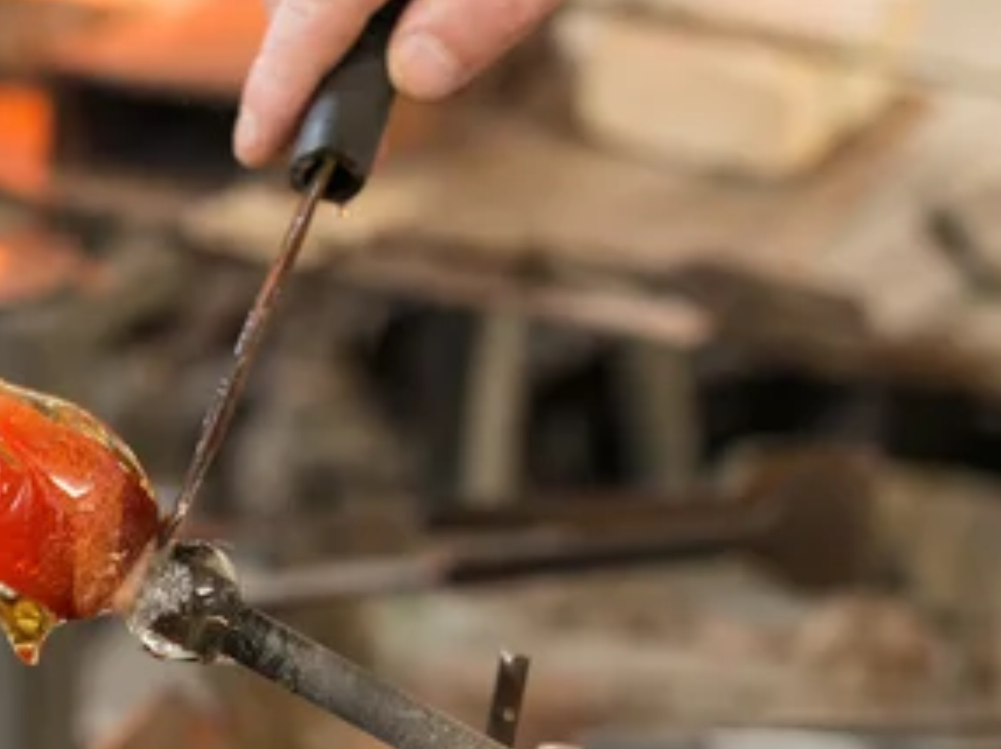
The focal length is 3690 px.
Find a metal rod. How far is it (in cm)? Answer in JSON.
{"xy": [246, 348], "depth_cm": 102.8}
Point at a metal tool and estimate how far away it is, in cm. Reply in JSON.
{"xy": [316, 183], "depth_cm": 107.6}
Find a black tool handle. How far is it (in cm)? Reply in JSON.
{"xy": [358, 96], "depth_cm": 111.0}
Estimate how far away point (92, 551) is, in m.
0.993
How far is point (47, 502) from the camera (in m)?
0.991
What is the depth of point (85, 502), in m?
0.994
